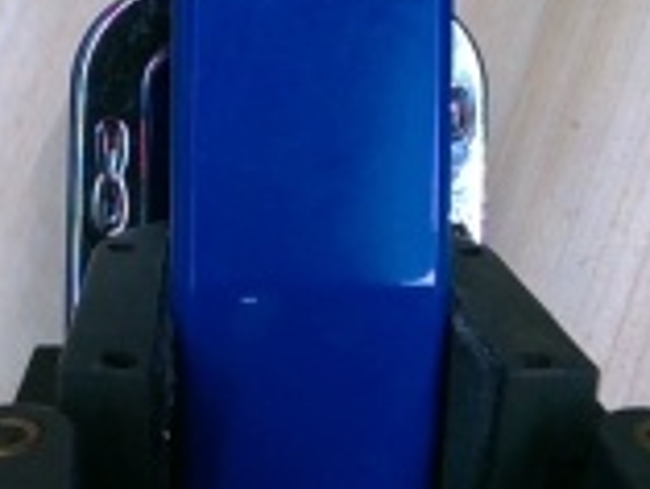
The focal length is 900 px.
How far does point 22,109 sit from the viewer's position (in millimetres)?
157

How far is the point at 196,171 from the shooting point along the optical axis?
0.077m

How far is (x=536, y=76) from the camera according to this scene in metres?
0.161

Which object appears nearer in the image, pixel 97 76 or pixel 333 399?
pixel 333 399

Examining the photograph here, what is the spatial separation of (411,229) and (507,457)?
2.0cm

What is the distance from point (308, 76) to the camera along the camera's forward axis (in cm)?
7.8

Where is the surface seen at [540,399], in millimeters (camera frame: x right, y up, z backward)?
(17, -12, -73)

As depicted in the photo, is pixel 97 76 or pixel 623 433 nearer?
pixel 623 433

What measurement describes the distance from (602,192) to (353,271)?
9.0 cm

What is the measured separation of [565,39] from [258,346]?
0.353ft

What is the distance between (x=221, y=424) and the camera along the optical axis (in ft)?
0.253

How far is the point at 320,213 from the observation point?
3.06 inches

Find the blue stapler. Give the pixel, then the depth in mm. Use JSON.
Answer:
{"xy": [308, 221], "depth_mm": 78}

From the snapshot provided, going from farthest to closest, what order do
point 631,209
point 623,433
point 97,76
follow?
point 631,209, point 97,76, point 623,433

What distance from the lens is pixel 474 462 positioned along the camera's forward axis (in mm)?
75

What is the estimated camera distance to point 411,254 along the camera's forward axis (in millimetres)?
78

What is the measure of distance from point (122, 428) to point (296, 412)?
0.051ft

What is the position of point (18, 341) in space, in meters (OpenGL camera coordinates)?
(-0.052, -0.016, -0.146)
